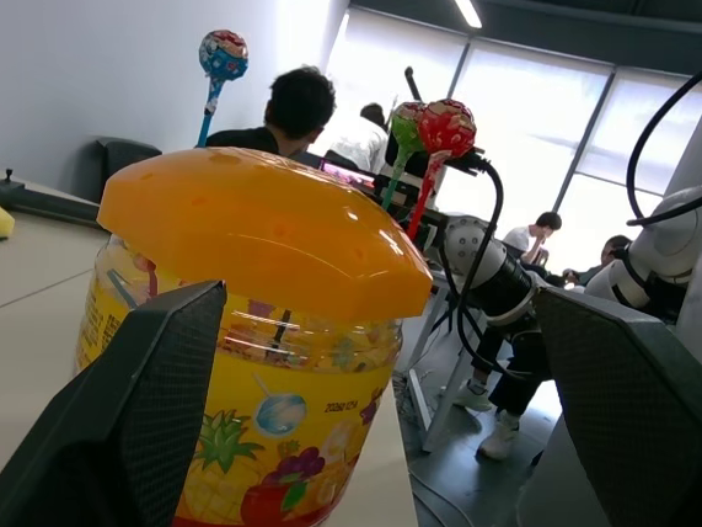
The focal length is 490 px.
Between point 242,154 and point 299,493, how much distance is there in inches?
5.26

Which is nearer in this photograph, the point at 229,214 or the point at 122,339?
the point at 122,339

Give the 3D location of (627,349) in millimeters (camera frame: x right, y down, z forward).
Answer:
(41, 13, 70)

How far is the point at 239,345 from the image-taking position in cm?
15.5

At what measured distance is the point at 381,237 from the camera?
18.0 centimetres

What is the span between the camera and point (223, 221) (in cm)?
15.3

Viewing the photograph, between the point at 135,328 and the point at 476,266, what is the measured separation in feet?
1.281

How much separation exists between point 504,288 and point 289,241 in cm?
34.2

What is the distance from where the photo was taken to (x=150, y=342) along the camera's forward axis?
6.7 cm

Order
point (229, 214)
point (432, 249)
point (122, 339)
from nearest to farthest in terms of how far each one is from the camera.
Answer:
point (122, 339) < point (229, 214) < point (432, 249)

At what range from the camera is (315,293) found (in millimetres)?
159

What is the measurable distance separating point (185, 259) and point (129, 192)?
3.5cm

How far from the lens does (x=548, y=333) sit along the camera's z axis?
9.9 centimetres

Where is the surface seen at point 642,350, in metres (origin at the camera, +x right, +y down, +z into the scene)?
(0.041, 0.012, 0.068)

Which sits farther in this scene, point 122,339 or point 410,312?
point 410,312

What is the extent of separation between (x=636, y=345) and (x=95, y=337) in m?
0.165

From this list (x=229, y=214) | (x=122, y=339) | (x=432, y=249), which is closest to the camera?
(x=122, y=339)

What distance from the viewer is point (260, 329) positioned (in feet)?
0.518

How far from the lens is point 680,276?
0.373 metres

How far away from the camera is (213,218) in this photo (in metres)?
0.153

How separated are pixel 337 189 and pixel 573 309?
4.77 inches

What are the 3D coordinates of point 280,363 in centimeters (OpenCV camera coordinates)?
(-2.3, 3.3, 16.0)

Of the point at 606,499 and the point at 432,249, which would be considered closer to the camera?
the point at 606,499
